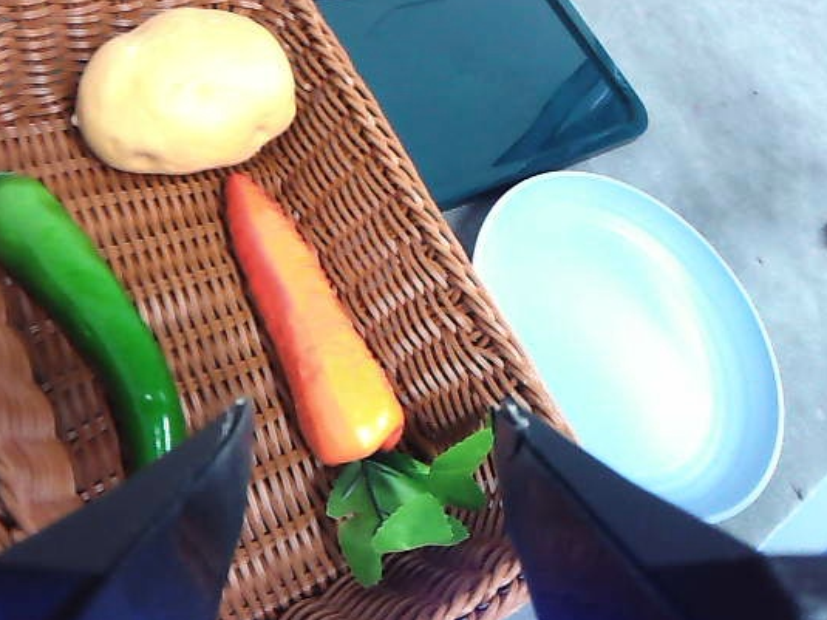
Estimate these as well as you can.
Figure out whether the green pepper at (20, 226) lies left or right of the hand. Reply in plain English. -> In this image, the green pepper sits on the gripper's left.
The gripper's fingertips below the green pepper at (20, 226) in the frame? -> Yes.
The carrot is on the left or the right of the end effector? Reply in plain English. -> For alignment with the carrot, the direction of travel is left.
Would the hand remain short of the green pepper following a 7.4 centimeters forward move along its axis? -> Yes
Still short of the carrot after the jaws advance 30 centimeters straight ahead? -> No
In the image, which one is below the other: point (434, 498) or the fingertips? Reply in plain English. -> In the image, point (434, 498) is below the fingertips.
